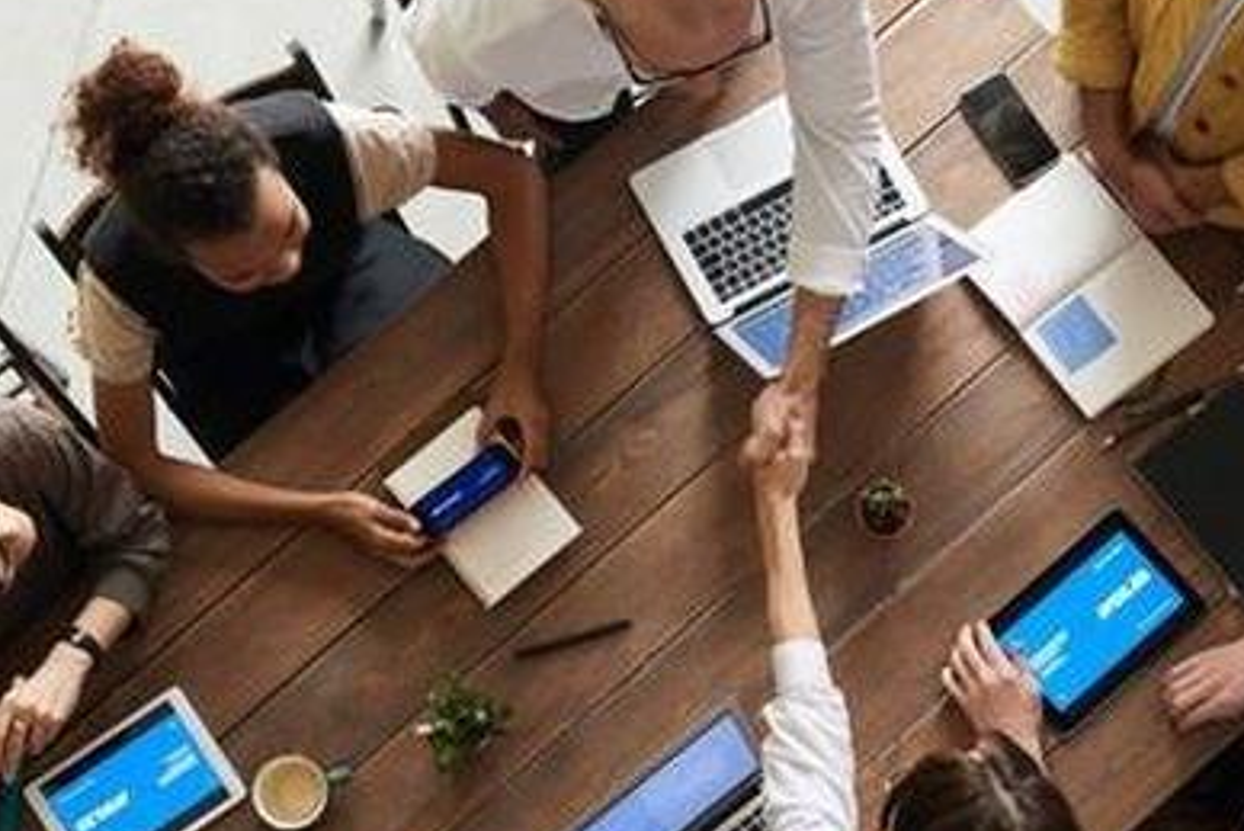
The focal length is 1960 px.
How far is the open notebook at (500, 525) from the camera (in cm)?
249.6
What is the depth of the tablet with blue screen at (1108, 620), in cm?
242.2
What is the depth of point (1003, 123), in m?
2.59
